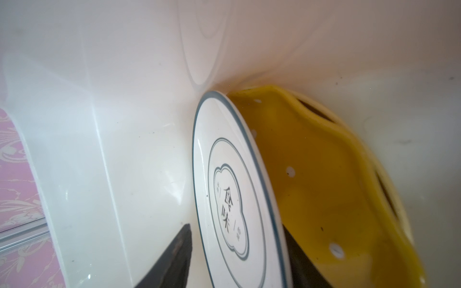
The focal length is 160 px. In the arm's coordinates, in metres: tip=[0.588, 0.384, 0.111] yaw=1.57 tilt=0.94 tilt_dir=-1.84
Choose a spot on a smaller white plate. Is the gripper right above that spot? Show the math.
Smaller white plate: at (244, 243)
Where the gripper would land: (243, 224)
Offset right in the picture: about 0.000 m
Offset up in the picture: about -0.013 m
Picture right, in the arm's axes = (cos(yaw), sin(yaw)) = (cos(1.57), sin(1.57)) = (0.001, 1.000)
Picture up, in the arm's axes = (-sin(yaw), cos(yaw)) = (-1.000, 0.001)
Move = offset right * picture right + offset up * picture up = 0.000 * (0.001, 1.000) + (-0.013) * (-1.000, 0.001) = (0.013, 0.000) m
Target = tip + move = (0.588, 0.384) + (0.013, 0.000) = (0.601, 0.384) m
Distance to move = sqrt(0.013^2 + 0.000^2) = 0.013 m
Lined up (within 0.02 m)? 0.013 < 0.02, so yes
